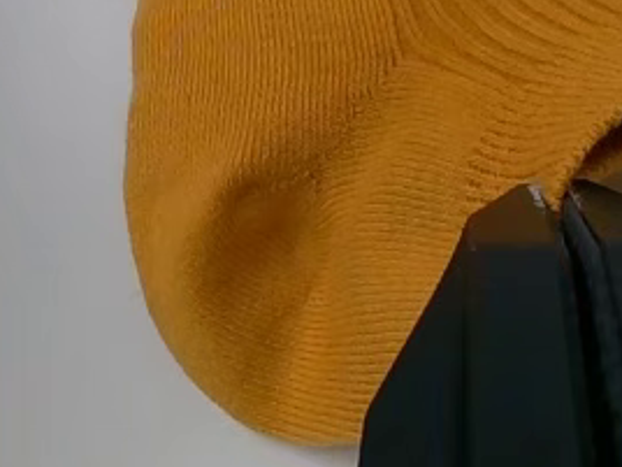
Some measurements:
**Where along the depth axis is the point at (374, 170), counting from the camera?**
120 millimeters

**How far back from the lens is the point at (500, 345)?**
66 millimeters

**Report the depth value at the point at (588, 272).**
72 millimeters

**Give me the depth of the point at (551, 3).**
114 millimeters

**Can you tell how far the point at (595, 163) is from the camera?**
101 millimeters

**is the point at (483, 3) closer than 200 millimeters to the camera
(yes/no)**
yes

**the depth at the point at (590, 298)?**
70 millimeters

